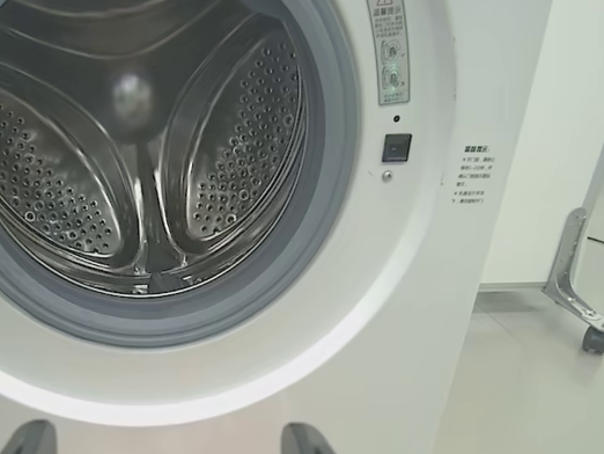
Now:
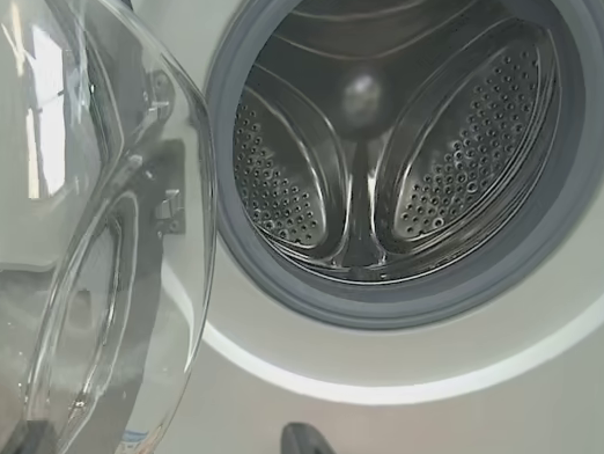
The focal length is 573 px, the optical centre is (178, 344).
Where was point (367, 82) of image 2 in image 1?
[134, 82]
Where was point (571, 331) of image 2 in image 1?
[351, 321]
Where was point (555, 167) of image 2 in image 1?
[311, 161]
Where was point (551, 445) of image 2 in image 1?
[354, 430]
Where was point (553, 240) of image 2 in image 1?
[320, 234]
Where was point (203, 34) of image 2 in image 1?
out of view
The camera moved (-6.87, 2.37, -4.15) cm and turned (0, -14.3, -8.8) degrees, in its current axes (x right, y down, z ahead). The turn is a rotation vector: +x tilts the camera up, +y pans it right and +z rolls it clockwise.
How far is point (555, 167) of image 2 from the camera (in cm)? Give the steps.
Match in image 1: (311, 161)
Lens distortion: too large to triangulate
Estimated depth ≈ 45.2 cm
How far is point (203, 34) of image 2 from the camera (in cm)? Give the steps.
Match in image 1: out of view, so can't triangulate
Estimated depth ≈ 44.1 cm
